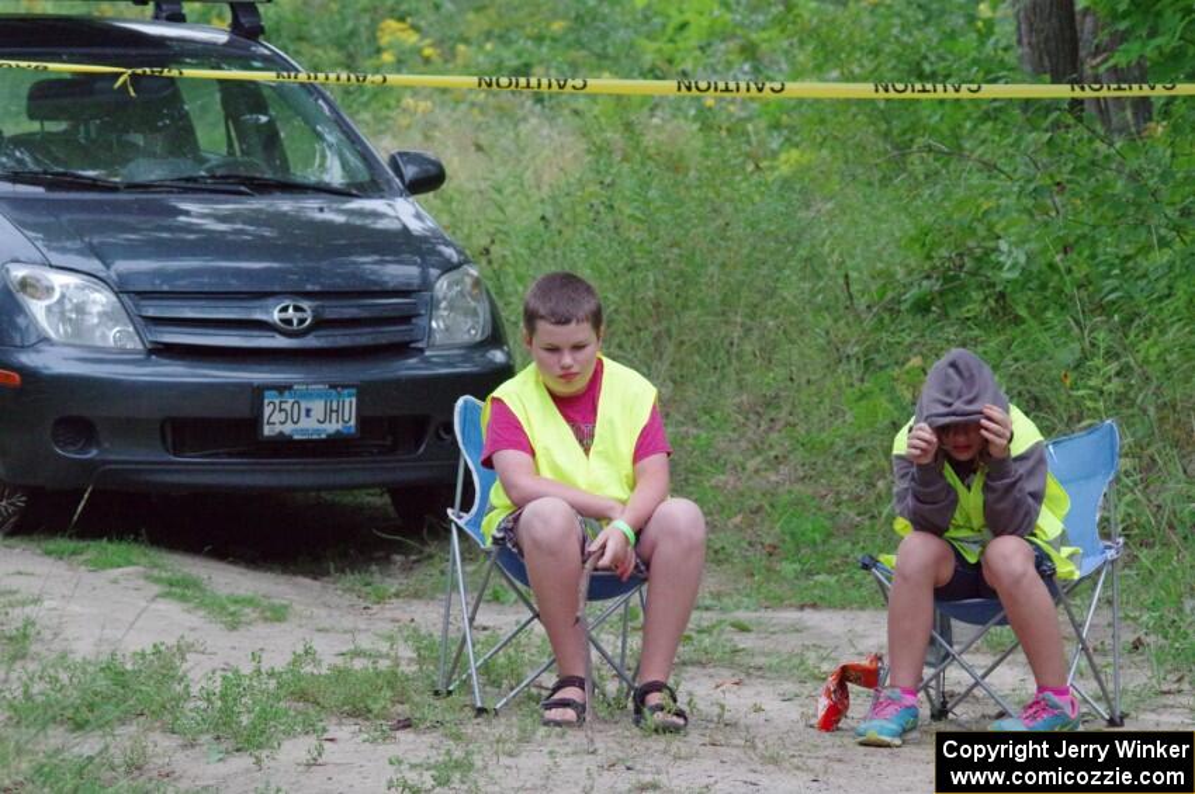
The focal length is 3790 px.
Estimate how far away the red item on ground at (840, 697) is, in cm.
940.0
